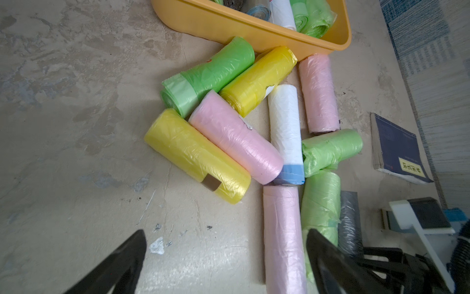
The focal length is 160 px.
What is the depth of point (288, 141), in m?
0.240
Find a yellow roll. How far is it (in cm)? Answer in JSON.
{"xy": [172, 137], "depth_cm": 17.4}
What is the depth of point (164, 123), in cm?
17.4
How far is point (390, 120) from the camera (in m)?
0.432
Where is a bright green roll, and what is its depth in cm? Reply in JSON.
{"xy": [328, 148], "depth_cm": 25.5}
